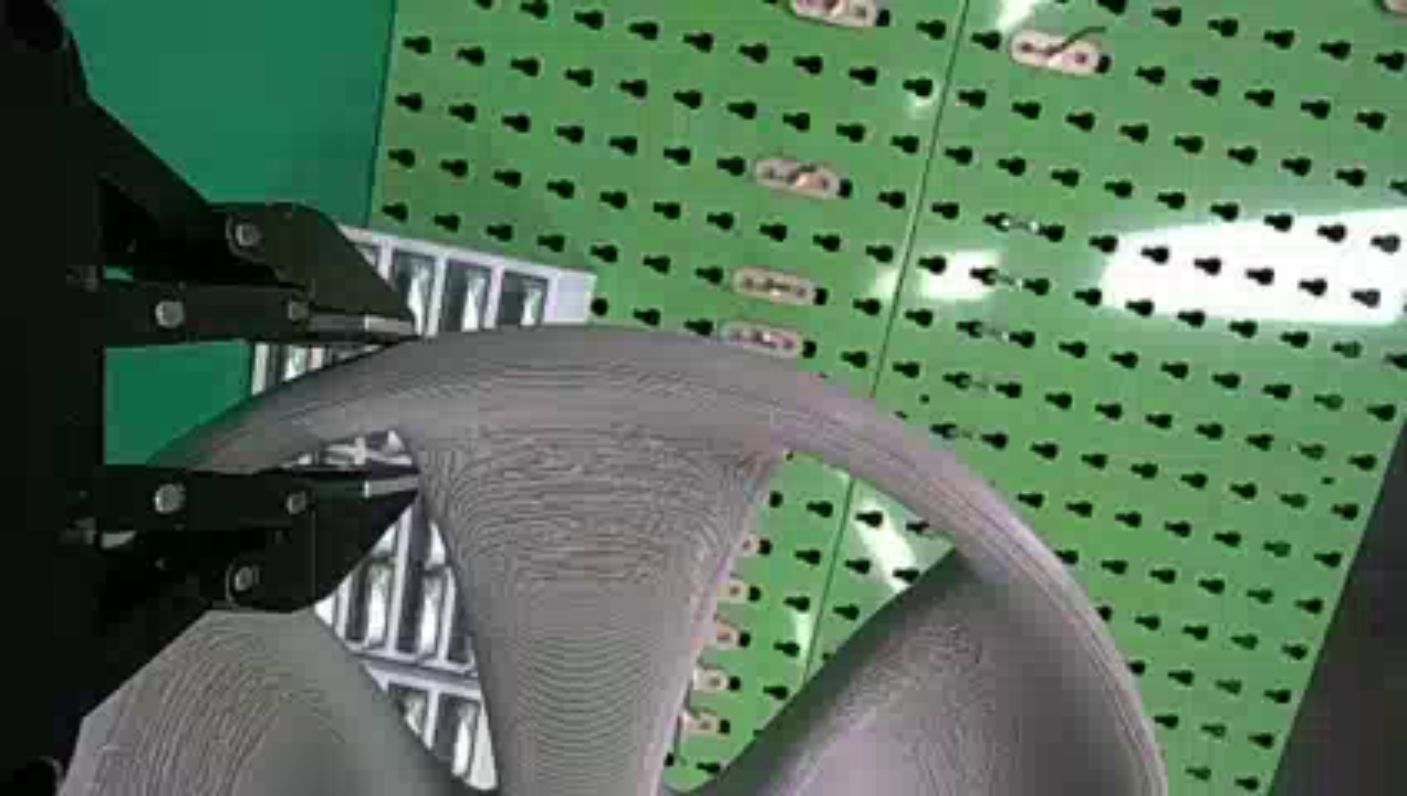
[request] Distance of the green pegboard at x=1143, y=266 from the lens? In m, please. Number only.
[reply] 0.627
